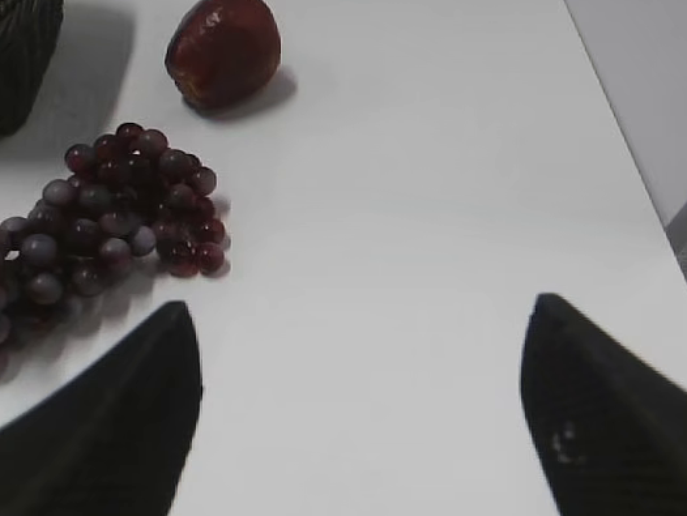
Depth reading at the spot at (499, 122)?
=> 19.6 in.
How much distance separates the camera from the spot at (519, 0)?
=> 23.8 in.
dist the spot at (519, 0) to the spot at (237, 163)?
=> 13.4 in.
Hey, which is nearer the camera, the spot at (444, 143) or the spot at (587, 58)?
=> The spot at (444, 143).
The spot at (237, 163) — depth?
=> 17.9 in.
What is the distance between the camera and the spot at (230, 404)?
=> 14.0 in.
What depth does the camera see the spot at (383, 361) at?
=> 14.7 in.
